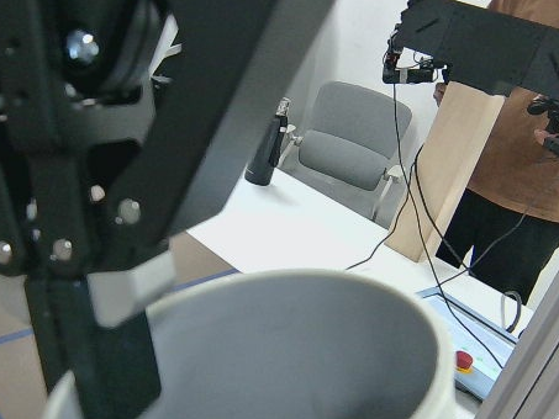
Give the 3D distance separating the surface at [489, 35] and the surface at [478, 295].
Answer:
53.4 cm or so.
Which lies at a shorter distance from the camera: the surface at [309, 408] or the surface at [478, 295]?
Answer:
It looks like the surface at [309, 408] is nearer.
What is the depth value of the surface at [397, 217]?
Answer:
132.4 cm or so.
